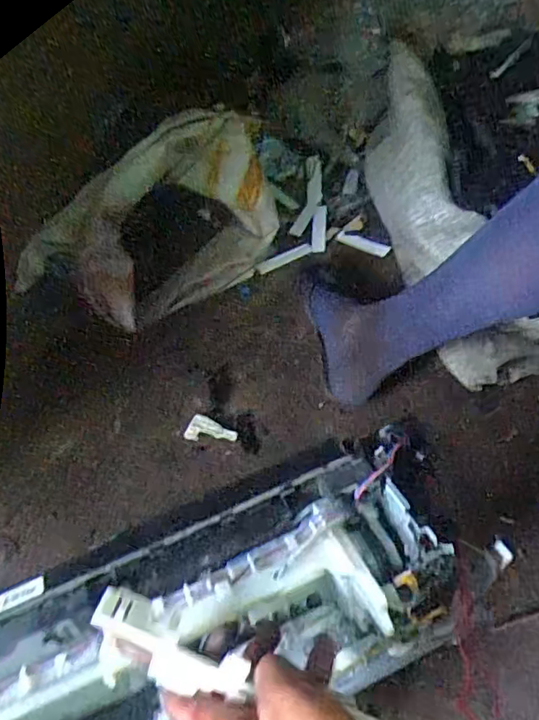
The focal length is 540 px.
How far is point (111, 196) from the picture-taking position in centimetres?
87.6

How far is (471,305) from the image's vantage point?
0.697m

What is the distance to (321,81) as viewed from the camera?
1006mm

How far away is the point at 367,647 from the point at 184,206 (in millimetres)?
735

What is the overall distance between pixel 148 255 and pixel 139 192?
0.332 ft

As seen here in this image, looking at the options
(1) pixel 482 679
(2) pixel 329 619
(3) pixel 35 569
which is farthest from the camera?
(3) pixel 35 569

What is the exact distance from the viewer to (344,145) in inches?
41.48

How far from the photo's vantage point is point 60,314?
805 millimetres

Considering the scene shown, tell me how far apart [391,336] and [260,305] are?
246 mm

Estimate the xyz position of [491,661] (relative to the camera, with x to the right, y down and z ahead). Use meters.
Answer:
(0.237, 0.322, 0.576)

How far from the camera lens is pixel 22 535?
69.7 centimetres

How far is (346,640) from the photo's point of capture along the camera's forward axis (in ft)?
1.254

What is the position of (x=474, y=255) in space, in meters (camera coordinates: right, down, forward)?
(0.243, -0.123, 0.649)

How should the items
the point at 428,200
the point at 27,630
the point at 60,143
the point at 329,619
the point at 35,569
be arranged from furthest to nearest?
the point at 60,143, the point at 428,200, the point at 35,569, the point at 329,619, the point at 27,630

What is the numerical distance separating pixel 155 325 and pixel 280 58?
1.796 ft

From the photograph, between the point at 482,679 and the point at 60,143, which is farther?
the point at 60,143

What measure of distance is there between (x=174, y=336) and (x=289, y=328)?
0.180 meters

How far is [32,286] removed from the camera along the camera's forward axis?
78.9 centimetres

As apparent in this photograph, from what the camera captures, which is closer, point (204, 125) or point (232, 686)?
point (232, 686)

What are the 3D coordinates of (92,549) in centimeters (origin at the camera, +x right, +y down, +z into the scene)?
(-22.5, 24.2, 68.8)

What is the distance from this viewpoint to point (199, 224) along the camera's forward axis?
92.7 centimetres

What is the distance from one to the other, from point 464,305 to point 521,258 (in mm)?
86

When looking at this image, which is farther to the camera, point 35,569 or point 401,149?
point 401,149
